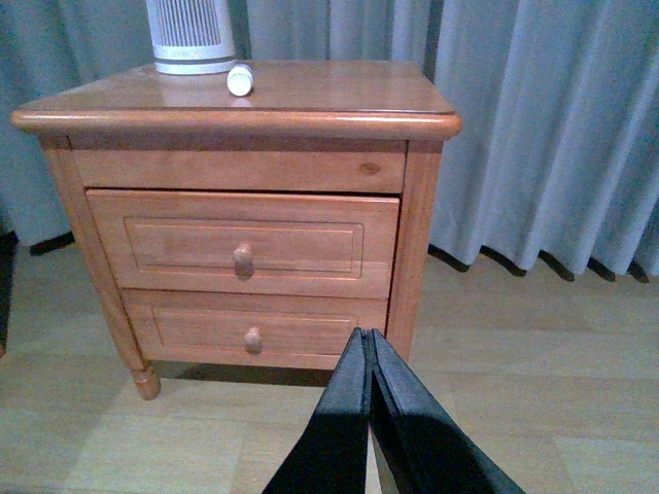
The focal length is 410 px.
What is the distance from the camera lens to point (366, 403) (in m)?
0.074

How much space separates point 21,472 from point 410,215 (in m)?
0.653

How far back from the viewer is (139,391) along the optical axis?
671mm

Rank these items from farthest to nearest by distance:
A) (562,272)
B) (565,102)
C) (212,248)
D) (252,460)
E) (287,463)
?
1. (562,272)
2. (565,102)
3. (252,460)
4. (212,248)
5. (287,463)

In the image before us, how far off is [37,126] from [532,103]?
32.55 inches

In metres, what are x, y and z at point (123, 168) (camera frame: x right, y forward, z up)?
(-0.234, 0.461, 0.095)

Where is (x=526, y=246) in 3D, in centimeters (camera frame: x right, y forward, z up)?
(45.9, 95.2, 1.3)

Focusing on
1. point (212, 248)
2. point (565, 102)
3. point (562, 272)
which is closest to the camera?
point (212, 248)

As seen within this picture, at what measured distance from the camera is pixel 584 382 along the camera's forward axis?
2.387 ft

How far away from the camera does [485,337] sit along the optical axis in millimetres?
834

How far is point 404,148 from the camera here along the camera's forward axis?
0.414 m

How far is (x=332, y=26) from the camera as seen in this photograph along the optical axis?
747 millimetres

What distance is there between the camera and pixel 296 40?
2.645 feet

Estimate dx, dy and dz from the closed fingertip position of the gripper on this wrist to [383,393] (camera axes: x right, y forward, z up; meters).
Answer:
(0.002, -0.023, -0.004)

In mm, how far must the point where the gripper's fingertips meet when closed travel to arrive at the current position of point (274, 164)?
364

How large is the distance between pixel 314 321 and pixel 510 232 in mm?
630

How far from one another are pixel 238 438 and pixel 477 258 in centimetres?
74.0

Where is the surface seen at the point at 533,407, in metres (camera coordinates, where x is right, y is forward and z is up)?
(0.345, 0.687, -0.262)

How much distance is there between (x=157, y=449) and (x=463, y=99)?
829 millimetres

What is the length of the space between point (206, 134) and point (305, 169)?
10.7 centimetres

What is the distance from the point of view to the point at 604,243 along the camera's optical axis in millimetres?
970

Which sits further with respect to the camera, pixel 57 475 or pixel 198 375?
pixel 198 375

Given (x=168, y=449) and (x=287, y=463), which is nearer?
(x=287, y=463)

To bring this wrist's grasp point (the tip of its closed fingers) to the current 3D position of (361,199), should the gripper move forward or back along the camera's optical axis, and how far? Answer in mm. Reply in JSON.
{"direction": "forward", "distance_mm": 351}

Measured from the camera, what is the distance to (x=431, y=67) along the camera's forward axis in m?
0.780

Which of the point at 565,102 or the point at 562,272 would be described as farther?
the point at 562,272

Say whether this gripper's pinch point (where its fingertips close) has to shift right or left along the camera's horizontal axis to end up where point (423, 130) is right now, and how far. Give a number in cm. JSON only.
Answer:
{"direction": "right", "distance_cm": 8.2}
